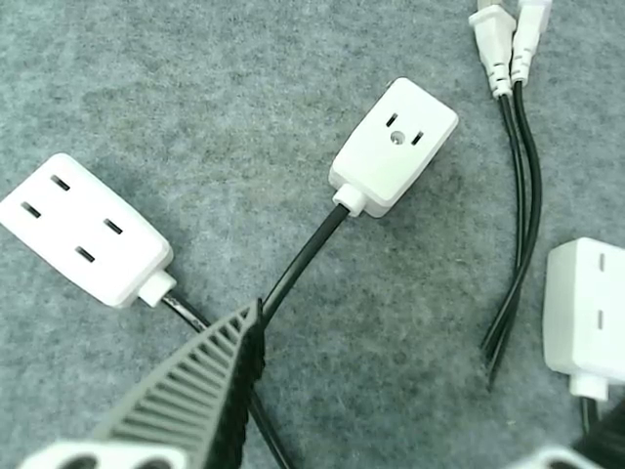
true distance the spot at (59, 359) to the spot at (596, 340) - 18.3 cm
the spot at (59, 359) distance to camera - 14.5 cm
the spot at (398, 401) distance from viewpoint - 15.7 cm
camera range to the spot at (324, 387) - 15.4 cm
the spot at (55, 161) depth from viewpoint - 14.0 cm
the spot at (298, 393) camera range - 15.0 cm
